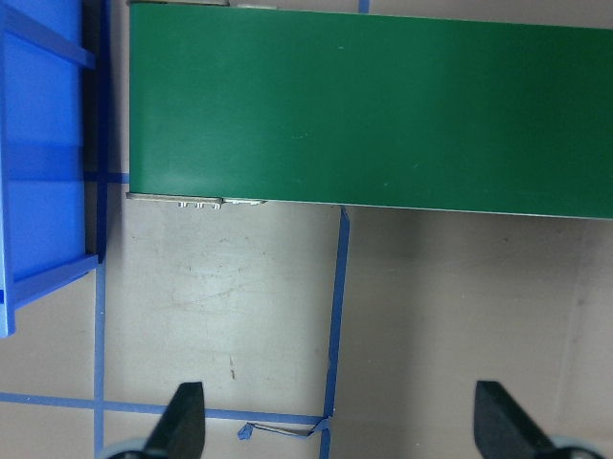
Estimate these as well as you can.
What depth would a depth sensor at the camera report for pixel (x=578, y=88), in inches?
14.0 inches
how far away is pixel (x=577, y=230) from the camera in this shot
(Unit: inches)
17.2 inches
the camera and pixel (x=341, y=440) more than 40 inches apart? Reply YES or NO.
NO
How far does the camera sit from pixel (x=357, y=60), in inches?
13.8 inches
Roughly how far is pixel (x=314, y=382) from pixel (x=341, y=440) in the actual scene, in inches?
2.8 inches
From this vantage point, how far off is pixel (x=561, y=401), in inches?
18.2 inches
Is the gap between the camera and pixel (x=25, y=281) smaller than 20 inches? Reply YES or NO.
YES
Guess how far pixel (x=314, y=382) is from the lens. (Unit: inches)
18.0 inches
